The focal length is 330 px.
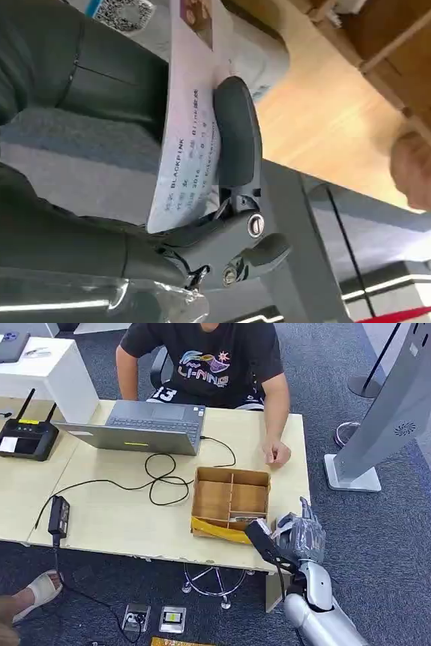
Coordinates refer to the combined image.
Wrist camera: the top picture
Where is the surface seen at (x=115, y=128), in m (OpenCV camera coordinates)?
(-0.421, -0.138, 1.372)

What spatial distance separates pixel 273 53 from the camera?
180 mm

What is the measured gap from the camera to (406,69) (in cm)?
15.1

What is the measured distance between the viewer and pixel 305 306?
3.155 feet

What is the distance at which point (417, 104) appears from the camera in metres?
0.133

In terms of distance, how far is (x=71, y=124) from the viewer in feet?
4.261

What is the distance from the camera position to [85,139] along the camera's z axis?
139.5 cm

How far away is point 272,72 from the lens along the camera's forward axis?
188mm

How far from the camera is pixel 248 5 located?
0.572ft

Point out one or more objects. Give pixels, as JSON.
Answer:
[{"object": "card", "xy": [188, 124]}]

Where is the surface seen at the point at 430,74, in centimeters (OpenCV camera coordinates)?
(10.2, -4.1, 15.0)
